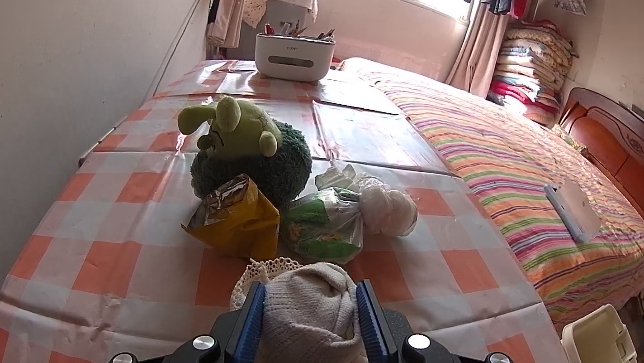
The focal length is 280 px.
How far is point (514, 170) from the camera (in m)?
0.484
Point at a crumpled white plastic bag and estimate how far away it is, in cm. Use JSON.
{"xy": [387, 207], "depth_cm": 20.9}
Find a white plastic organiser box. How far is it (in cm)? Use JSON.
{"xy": [294, 53], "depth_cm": 59.8}
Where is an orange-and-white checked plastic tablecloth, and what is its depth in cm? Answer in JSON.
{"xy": [96, 196], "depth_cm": 24.2}
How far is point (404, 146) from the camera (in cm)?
44.9
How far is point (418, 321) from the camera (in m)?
0.199
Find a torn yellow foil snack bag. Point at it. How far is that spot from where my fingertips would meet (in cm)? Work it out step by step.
Where the fingertips would meet: pixel (308, 295), depth ≈ 13.1 cm
Torn yellow foil snack bag: pixel (235, 219), depth ≈ 18.2 cm
Ahead = object depth - fingertip depth = 18.2 - 13.1 = 5.1 cm
Right of the fingertips ≈ -4.9 cm
Down from the fingertips ≈ -3.7 cm
Distance = √(ahead² + right² + down²) = √(5.1² + (-4.9)² + (-3.7)²) = 8.0 cm
